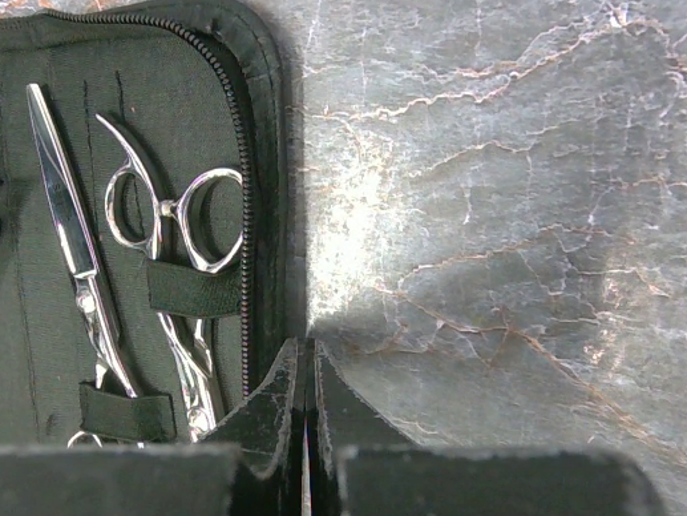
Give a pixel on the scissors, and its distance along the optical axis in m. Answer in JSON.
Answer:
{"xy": [72, 245], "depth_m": 0.170}

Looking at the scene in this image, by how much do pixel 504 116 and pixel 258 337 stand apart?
0.09 meters

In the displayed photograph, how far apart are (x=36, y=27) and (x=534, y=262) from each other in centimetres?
16.3

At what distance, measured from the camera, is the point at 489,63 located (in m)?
0.12

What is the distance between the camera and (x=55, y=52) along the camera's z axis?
165mm

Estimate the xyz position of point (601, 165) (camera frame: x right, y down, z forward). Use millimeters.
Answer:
(57, -20, 119)

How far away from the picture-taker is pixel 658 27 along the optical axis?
0.368 feet

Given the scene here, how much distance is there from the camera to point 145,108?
15.6 cm

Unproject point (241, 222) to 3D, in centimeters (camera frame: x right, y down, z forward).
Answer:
(-3.0, -1.0, 15.1)

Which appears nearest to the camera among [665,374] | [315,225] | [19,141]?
[665,374]

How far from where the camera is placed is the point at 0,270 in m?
0.19

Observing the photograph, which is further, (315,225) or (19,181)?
(19,181)

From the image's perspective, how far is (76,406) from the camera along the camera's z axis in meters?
0.18

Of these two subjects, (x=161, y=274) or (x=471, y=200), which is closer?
(x=471, y=200)

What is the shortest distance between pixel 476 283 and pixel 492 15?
0.06 meters

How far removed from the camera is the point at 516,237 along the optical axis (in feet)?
0.42

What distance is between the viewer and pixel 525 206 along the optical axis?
12.6cm

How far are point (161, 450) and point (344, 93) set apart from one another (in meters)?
0.12
